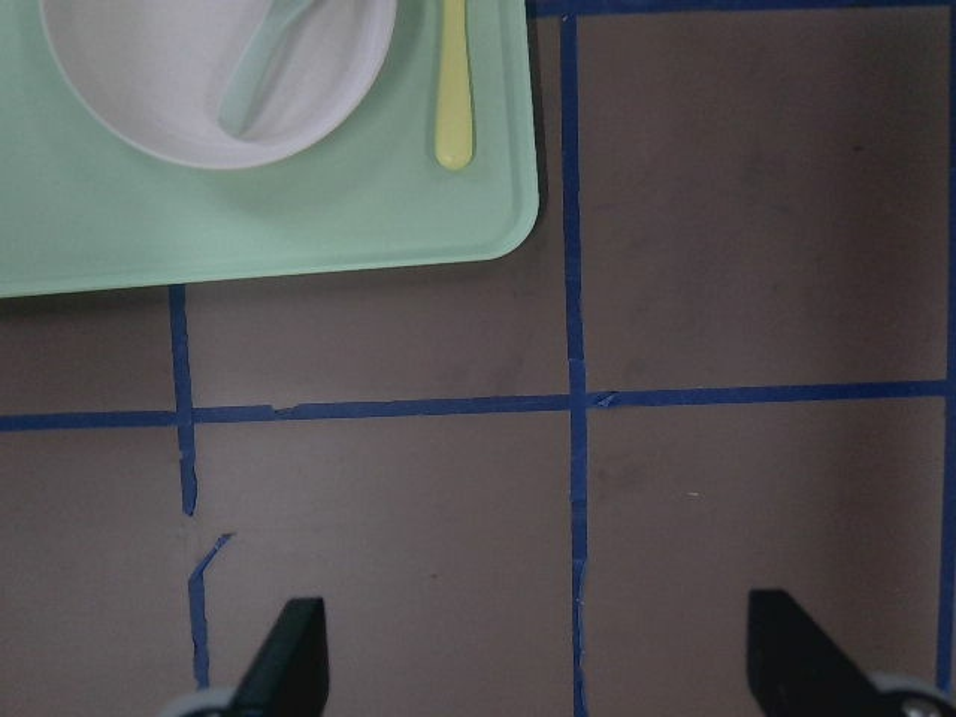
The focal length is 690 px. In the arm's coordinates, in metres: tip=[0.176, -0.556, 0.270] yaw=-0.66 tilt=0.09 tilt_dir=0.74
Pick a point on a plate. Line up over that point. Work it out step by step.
Plate: at (147, 63)
Going straight down, the gripper lands at: (498, 449)
Offset right in the picture ≈ -0.201 m
Offset up in the picture ≈ 0.233 m
Picture right, in the arm's axes = (cos(yaw), sin(yaw)) = (cos(-0.66), sin(-0.66)) = (0.790, -0.613)
Picture up, in the arm's axes = (-sin(yaw), cos(yaw)) = (0.613, 0.790)
Move = offset right · picture right + offset up · picture up = -0.201 · (0.790, -0.613) + 0.233 · (0.613, 0.790) = (-0.016, 0.307) m
Target = tip + move = (0.176, -0.556) + (-0.016, 0.307) = (0.160, -0.249) m
Length of the move = √((-0.016)² + 0.307²) = 0.307 m
Already lined up (within 0.02 m)? 0.307 ≥ 0.02, so no
